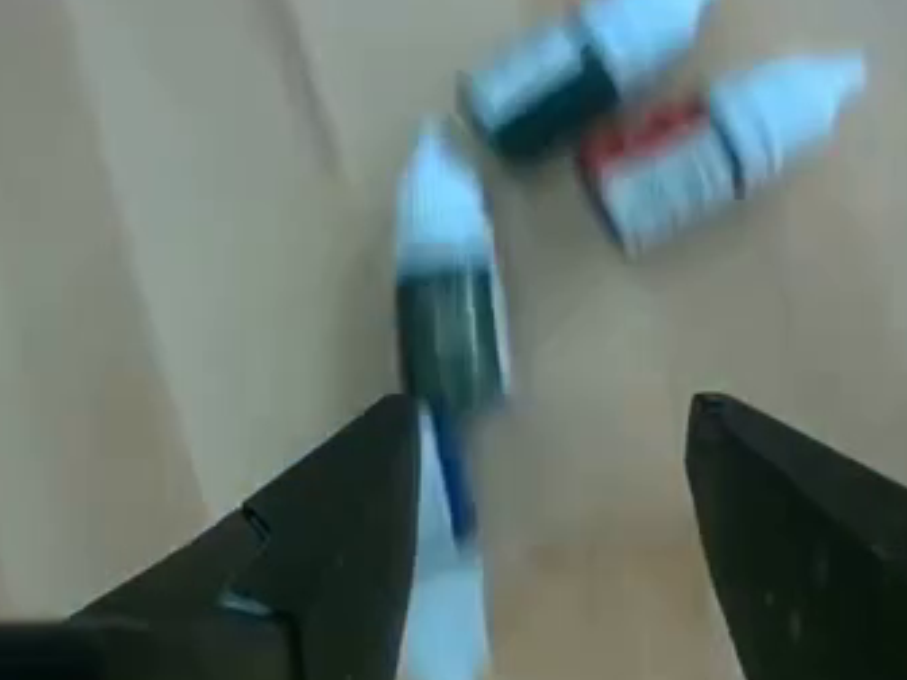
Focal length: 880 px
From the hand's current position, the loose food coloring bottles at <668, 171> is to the right.
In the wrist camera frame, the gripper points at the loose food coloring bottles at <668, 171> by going up.
